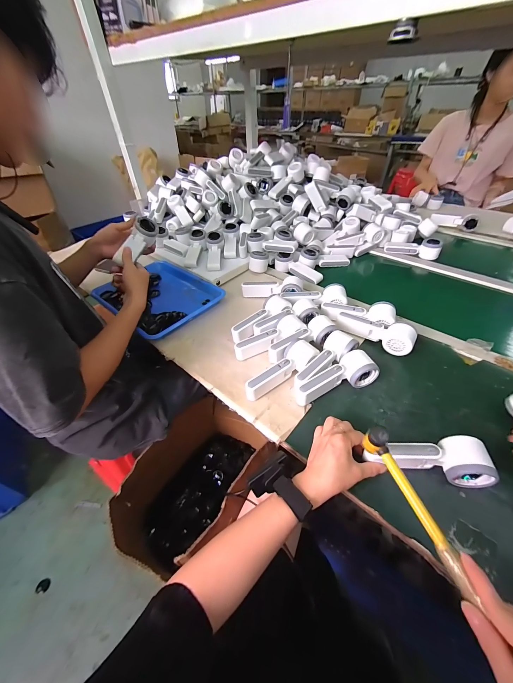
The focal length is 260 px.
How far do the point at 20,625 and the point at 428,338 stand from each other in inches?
57.59

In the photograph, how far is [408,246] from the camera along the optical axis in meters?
0.88

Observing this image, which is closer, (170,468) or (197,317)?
(197,317)

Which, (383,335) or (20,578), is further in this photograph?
(20,578)

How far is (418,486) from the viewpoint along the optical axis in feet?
1.24

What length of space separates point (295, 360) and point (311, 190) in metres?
0.70

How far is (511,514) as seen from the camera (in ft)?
1.14

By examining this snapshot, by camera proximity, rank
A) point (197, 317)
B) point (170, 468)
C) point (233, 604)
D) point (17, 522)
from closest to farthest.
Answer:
point (233, 604), point (197, 317), point (170, 468), point (17, 522)

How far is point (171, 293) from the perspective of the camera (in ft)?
2.54

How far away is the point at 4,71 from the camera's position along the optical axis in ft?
1.21

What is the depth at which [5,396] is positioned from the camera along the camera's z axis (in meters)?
0.35

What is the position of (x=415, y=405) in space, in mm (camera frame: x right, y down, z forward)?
(290, 117, 467)

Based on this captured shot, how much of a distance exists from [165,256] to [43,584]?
1.17 metres

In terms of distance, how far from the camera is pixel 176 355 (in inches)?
23.03

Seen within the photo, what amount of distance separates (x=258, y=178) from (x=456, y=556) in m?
1.15

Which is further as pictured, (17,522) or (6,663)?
(17,522)

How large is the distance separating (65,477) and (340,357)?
1.25 m

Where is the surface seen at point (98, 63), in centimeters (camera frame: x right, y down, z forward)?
(-51.7, -91.2, 84.2)

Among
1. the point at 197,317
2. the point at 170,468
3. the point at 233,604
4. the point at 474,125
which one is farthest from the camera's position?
the point at 474,125

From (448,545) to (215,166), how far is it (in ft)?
4.02

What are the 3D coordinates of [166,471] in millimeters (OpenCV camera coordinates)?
(-297, 427, 845)

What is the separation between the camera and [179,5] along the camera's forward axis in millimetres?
851

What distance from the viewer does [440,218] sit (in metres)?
1.05
